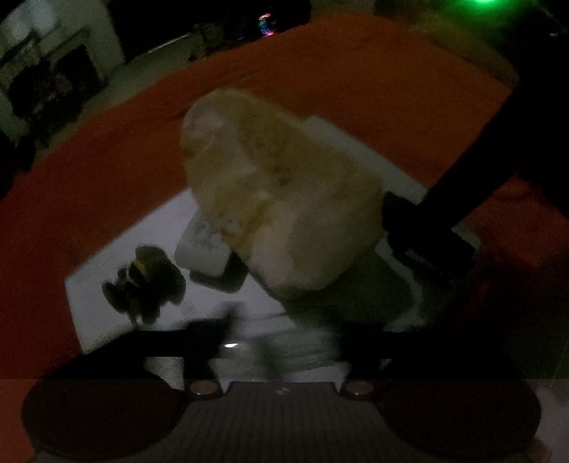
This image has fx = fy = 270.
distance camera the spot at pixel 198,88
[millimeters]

411 mm.

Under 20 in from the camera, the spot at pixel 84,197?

Yes.

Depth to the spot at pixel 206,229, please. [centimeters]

19.3 cm.

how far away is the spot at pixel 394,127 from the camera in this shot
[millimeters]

316 mm.

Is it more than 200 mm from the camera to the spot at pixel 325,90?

Yes.

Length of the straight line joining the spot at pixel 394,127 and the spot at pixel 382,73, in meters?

0.180 m.

